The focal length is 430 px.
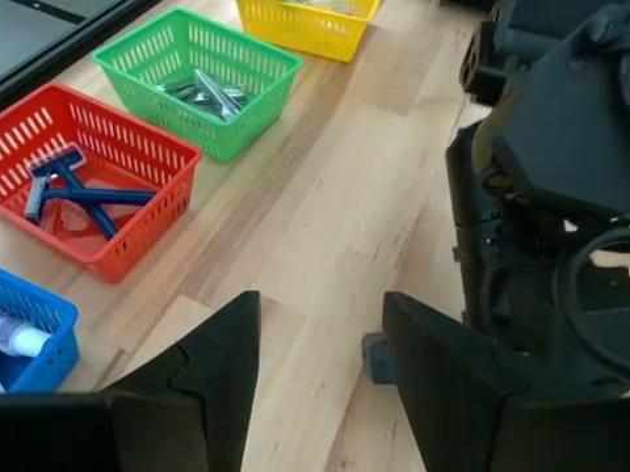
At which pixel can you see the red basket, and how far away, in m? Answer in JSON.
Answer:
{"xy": [72, 184], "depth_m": 0.316}

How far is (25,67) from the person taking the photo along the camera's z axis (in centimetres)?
39.7

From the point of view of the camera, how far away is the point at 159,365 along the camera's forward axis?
67 millimetres

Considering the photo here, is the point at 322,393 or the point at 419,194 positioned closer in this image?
the point at 322,393

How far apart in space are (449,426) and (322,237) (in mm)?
264

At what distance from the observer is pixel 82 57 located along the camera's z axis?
1.438 feet

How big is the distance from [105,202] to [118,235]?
0.074m

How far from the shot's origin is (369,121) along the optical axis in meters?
0.423

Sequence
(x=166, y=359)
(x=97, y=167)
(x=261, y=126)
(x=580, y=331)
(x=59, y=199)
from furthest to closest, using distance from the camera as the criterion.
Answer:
1. (x=261, y=126)
2. (x=97, y=167)
3. (x=59, y=199)
4. (x=580, y=331)
5. (x=166, y=359)

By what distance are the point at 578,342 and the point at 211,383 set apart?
171 mm

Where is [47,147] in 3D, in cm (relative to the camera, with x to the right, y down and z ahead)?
(-22.0, -7.3, 33.4)

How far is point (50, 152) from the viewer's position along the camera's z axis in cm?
33.5

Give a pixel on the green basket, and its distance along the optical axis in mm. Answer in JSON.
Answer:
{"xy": [206, 91], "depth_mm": 397}

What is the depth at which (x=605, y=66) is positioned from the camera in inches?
6.37

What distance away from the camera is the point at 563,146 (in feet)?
0.546

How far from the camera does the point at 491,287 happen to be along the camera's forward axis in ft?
0.743

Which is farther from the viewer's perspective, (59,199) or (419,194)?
(419,194)

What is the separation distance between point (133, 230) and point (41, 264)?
0.094 metres

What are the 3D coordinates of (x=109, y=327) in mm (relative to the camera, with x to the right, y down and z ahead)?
(-138, 61, 274)
